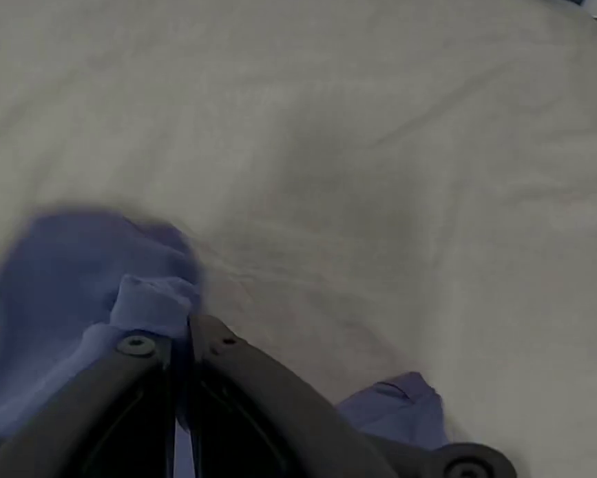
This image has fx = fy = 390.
* **viewer distance to the spot at x=252, y=340:** 9 in
* **z offset the spot at x=215, y=302 from the spot at x=266, y=410:** 7 in
* **camera-to-spot at x=414, y=163 distance:** 12 in
